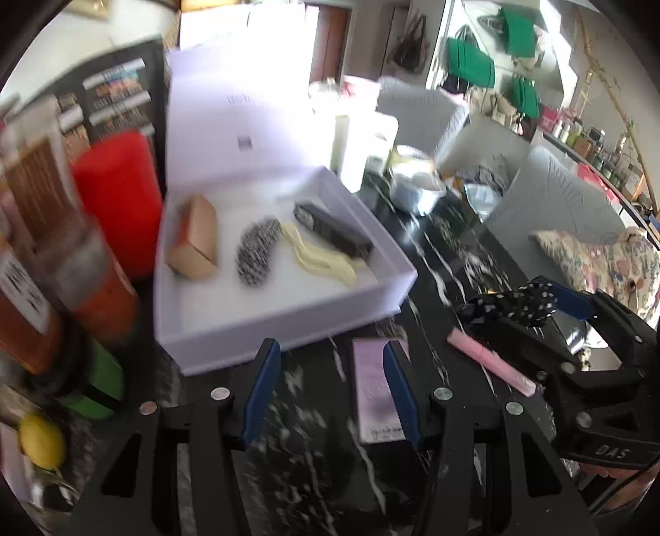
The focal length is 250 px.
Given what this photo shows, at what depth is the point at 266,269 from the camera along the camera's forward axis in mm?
245

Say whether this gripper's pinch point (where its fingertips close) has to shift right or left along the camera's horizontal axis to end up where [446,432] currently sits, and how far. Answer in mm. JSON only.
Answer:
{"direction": "right", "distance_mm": 33}

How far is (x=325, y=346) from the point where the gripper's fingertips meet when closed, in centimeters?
9.8

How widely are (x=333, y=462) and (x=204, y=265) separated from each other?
0.213 m

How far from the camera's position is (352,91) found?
0.408m

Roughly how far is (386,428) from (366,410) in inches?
0.88

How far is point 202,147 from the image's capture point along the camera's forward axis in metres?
0.275

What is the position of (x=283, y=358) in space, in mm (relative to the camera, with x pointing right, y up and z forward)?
(-40, -69, 211)

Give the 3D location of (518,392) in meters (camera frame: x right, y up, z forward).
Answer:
(0.213, -0.127, 0.203)

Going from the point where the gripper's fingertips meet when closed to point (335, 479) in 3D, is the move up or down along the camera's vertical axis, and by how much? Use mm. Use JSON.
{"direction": "down", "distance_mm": 117}

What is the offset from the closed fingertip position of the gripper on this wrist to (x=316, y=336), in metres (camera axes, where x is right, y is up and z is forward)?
(-0.011, -0.017, 0.096)

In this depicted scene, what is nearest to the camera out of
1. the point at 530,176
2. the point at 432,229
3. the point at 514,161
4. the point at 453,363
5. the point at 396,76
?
the point at 453,363

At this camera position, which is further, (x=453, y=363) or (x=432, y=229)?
(x=432, y=229)

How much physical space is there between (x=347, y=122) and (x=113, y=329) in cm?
40.0

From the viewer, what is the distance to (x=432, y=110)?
0.566 metres

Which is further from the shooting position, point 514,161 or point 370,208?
point 514,161

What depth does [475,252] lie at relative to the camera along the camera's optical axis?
353 mm

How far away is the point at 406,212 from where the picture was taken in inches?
15.16

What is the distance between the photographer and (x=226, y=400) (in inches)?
2.76

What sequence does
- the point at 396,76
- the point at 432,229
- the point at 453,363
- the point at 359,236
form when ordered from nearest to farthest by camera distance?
the point at 453,363
the point at 359,236
the point at 432,229
the point at 396,76

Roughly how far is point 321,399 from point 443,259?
0.248m

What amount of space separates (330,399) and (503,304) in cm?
15.0

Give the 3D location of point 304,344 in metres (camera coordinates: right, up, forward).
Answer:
(-0.022, -0.059, 0.222)

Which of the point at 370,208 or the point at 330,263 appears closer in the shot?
the point at 330,263

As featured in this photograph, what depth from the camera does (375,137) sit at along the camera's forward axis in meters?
0.434

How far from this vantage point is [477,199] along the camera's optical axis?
1.533 metres

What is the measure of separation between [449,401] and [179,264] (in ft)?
0.795
